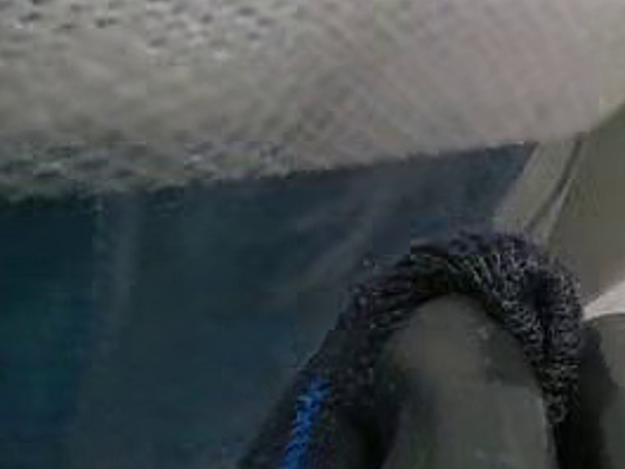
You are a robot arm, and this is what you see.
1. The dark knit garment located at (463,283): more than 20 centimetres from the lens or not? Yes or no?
no
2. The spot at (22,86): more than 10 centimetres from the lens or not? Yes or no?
yes
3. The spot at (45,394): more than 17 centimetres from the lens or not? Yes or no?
yes
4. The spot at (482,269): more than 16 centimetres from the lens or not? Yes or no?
no
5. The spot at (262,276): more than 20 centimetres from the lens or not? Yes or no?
yes
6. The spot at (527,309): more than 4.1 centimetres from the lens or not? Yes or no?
yes
